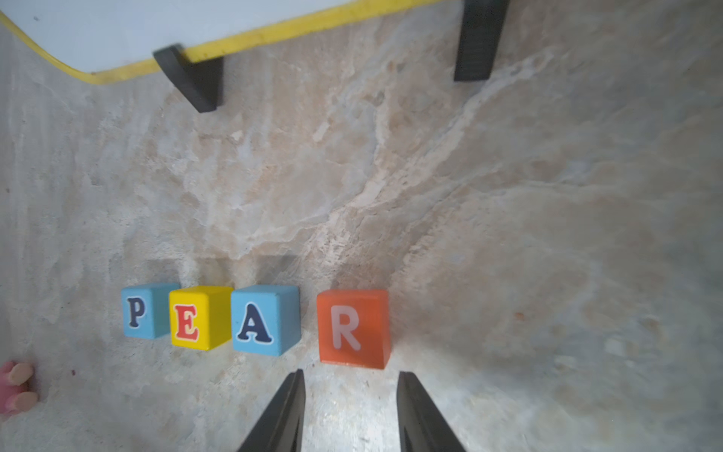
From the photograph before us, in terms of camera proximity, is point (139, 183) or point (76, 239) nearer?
point (139, 183)

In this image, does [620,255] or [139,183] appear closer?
[620,255]

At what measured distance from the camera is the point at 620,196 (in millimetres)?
91

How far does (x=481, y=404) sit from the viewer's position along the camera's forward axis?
108 millimetres

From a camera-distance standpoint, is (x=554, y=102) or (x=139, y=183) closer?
(x=554, y=102)

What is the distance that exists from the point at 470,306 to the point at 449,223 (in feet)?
0.112

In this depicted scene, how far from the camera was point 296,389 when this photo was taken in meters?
0.081

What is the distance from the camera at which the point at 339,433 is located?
132 mm

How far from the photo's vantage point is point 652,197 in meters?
0.088

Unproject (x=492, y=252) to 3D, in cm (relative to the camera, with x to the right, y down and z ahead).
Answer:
(5.9, 0.6, 10.6)

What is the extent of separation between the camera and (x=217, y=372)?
0.530ft

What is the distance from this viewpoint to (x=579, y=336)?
0.096 m

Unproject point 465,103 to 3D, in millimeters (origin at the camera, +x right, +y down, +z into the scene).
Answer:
(49, -53, 108)

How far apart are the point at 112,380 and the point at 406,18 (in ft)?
1.005

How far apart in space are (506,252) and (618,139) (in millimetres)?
52

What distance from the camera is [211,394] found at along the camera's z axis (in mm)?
164

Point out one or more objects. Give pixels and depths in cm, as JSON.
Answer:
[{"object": "block", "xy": [260, 320], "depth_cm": 12.5}]

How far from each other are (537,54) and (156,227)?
232 millimetres
